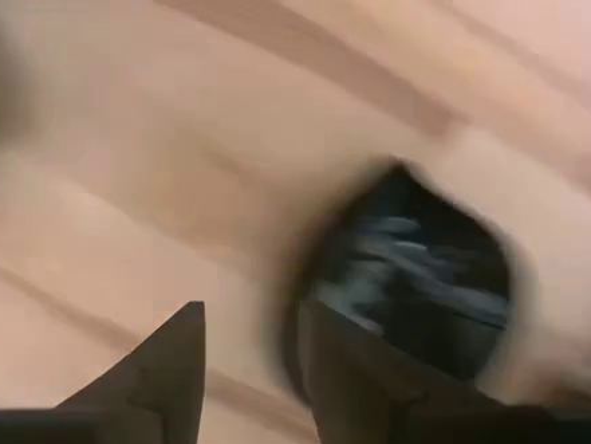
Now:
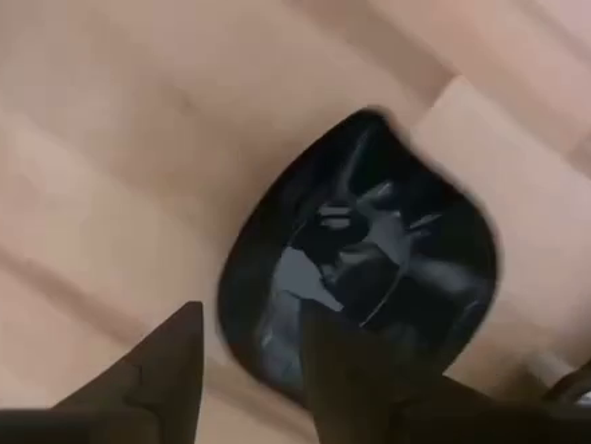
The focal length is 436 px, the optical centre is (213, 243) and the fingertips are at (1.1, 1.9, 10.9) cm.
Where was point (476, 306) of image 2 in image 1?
[508, 326]
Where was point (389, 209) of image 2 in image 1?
[416, 245]
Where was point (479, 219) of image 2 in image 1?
[503, 249]
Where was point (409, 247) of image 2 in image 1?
[437, 276]
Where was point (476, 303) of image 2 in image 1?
[507, 323]
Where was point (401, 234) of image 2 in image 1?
[429, 265]
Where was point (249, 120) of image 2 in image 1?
[275, 164]
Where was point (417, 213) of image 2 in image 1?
[442, 246]
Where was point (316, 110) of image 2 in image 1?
[337, 153]
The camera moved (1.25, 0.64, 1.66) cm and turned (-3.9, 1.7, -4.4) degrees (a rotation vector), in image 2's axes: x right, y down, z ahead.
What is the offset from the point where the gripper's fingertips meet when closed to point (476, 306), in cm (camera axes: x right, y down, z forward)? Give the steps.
In image 1: (508, 326)
Lens distortion: small
Corrected for the turn = (508, 326) rotated by (3.9, -1.7, 4.4) degrees = (480, 315)
Parallax in y = 315 − 306 = 9 px, too small to triangulate
Depth ≈ 14.4 cm
Right of the camera = (x − centre x) × depth / focal length = (476 − 213) × 14.4 / 436 = 8.7 cm
Down from the camera = (y − centre y) × depth / focal length = (306 − 243) × 14.4 / 436 = 2.1 cm
Offset = (right, down, depth) − fingertips = (8.7, 2.1, 14.4) − (1.1, 1.9, 10.9) = (7.6, 0.2, 3.5) cm
If I closed now, would that point be between the fingertips? no
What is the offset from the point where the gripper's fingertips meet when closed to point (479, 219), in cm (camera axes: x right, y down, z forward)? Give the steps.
In image 1: (503, 249)
Lens distortion: small
Corrected for the turn = (503, 249) rotated by (3.9, -1.7, 4.4) degrees = (484, 241)
Parallax in y = 241 − 219 = 22 px
Pixels from centre = 241 − 243 = -2 px
Depth = (focal length × move down − pixels from centre × move ahead) / parallax = (436 × 0.64 − (-2) × 1.66) / 22 = (279.04 − (-3.32)) / 22 = 282.36 / 22 = 12.8 cm
Right of the camera = (x − centre x) × depth / focal length = (479 − 213) × 12.8 / 436 = 7.8 cm
Down from the camera = (y − centre y) × depth / focal length = (219 − 243) × 12.8 / 436 = -0.7 cm
Offset = (right, down, depth) − fingertips = (7.8, -0.7, 12.8) − (1.1, 1.9, 10.9) = (6.7, -2.6, 1.9) cm
If I closed now, would that point be between the fingertips? no
